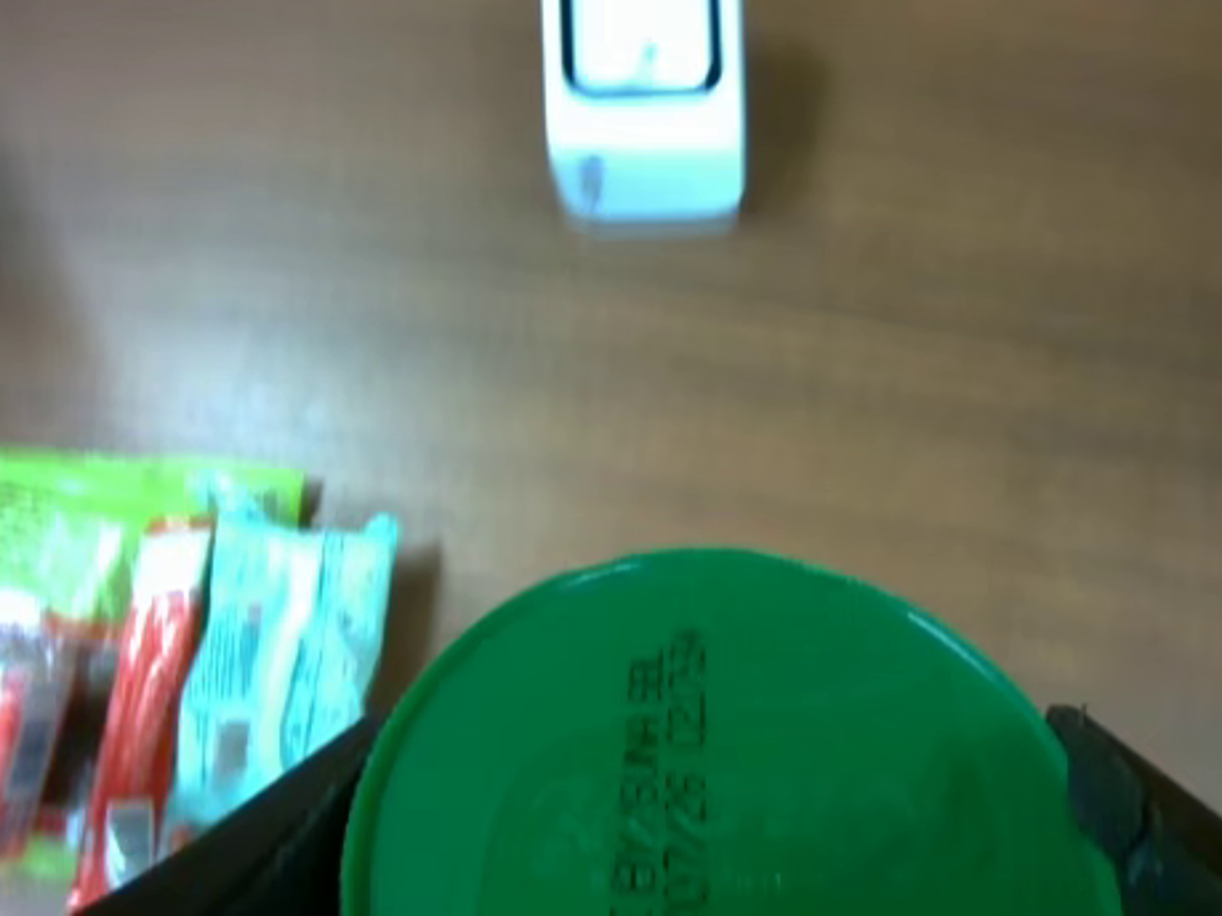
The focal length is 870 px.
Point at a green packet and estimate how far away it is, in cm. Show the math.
Location: (73, 501)
Edge pixels: (125, 610), (133, 458)
Size in the image = sqrt((133 - 125)**2 + (610 - 458)**2) = 152 px
Actual size ~ 6.8 cm
Distance from the camera = focal length * actual size / size in the image = 870 * 6.8 / 152 = 38.9 cm
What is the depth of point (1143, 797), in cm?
7.2
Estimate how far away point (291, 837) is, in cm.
6.6
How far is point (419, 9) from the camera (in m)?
0.48
